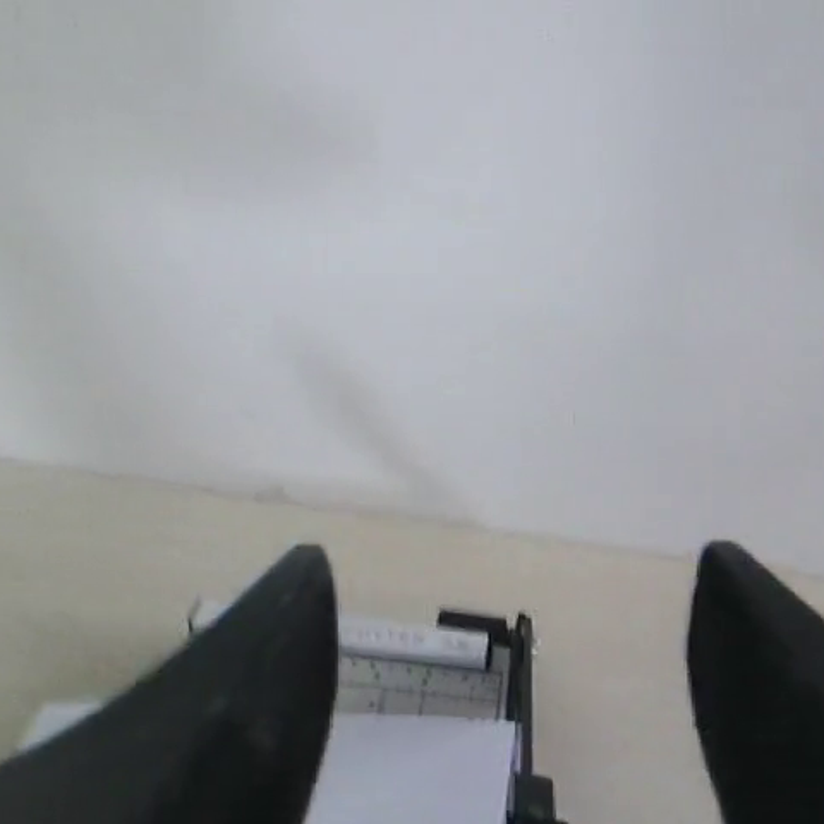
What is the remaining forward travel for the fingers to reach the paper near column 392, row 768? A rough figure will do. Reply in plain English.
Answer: The gripper's remaining advance to be level with the paper near column 392, row 768 is 21 cm.
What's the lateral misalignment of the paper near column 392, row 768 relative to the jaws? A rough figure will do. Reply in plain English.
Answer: Centering the tool tip on the paper near column 392, row 768 calls for a sideways translation of 6 cm to the left.
